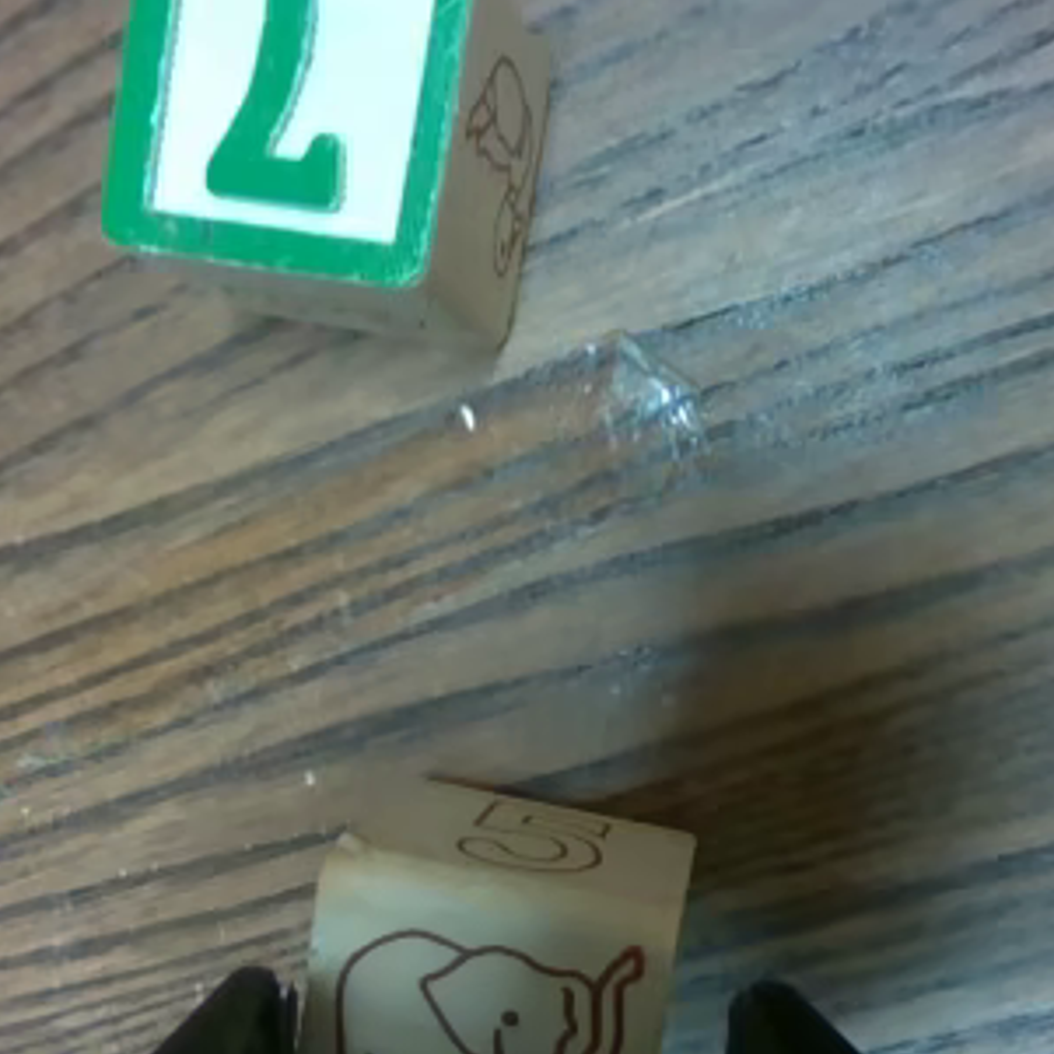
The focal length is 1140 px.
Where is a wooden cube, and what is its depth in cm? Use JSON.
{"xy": [498, 901], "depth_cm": 8.8}
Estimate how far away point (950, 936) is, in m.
0.12
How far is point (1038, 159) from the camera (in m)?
0.11
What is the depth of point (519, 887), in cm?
8.9
